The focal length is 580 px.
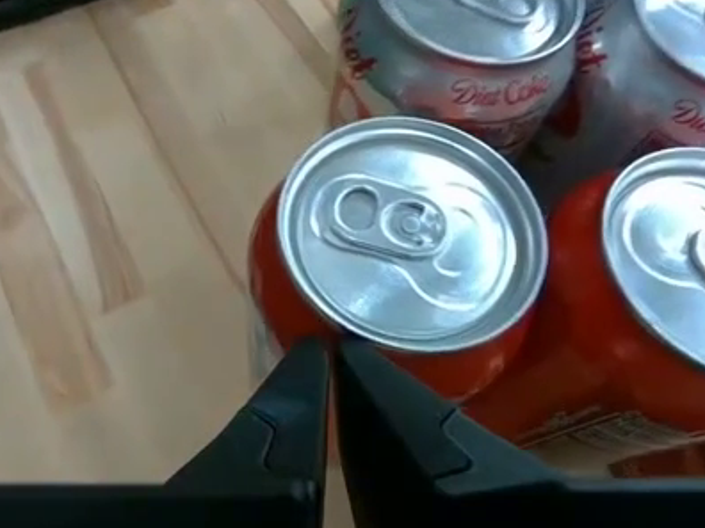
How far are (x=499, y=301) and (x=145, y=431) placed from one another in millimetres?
289

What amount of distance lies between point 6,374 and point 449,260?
0.333m

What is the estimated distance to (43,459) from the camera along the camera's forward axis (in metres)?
0.325

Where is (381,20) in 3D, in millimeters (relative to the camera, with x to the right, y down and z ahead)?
(7, -62, 149)

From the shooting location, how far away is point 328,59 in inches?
19.48

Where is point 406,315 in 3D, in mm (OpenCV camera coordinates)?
(10, 10, 112)

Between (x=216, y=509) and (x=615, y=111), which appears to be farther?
(x=615, y=111)

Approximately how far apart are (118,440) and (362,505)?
0.298 meters

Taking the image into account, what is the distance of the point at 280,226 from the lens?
116mm

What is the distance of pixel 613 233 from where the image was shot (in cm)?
12.8

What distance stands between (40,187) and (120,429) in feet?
0.624

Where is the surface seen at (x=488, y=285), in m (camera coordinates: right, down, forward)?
(0.027, 0.004, 0.119)

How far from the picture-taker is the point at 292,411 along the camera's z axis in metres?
0.074

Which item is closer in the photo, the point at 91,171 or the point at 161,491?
the point at 161,491

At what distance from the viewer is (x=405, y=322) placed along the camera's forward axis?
0.111 meters

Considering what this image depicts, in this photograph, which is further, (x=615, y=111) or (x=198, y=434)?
(x=198, y=434)

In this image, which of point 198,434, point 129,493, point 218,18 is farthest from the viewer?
point 218,18

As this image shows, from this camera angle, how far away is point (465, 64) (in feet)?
0.471

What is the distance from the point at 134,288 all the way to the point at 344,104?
26.1cm

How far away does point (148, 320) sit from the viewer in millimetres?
372

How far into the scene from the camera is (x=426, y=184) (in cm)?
12.6

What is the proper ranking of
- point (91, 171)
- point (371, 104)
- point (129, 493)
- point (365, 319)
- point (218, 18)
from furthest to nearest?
point (218, 18) > point (91, 171) > point (371, 104) > point (365, 319) > point (129, 493)
